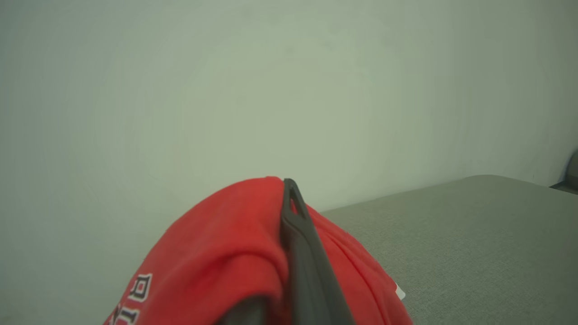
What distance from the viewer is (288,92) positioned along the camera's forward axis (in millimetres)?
463

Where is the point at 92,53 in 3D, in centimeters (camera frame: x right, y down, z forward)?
(-32.3, -20.5, 34.7)

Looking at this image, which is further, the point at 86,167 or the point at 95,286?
the point at 95,286

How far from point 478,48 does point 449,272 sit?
0.61m

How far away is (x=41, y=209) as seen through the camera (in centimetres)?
39.7

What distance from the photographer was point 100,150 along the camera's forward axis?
1.305 feet

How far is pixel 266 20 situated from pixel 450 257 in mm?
514

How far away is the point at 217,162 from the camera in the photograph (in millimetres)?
470

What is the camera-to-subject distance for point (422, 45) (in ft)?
1.70

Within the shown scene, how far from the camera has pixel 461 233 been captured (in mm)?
396

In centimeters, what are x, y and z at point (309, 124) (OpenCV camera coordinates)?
(4.3, -12.5, 50.1)

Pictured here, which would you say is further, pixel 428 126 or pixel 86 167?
pixel 428 126

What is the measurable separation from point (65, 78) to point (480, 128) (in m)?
1.02

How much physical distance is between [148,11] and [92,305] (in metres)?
0.63

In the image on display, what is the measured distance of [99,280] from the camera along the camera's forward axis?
0.48m

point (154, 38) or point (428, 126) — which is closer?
point (154, 38)

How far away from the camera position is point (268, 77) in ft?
1.45

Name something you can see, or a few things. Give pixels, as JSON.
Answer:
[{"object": "jersey", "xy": [225, 257]}]
